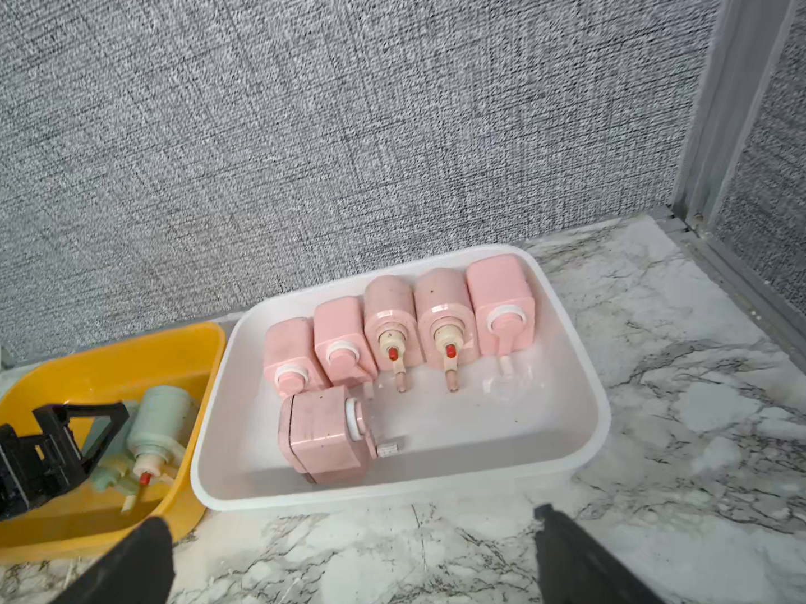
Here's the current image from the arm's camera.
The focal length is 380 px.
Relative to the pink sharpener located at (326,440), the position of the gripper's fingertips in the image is lower.
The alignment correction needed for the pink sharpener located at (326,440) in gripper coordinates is 24 mm left and 135 mm down.
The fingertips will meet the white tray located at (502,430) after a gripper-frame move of 140 mm right, 152 mm down and 215 mm forward.
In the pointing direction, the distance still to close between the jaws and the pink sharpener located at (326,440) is 182 mm.
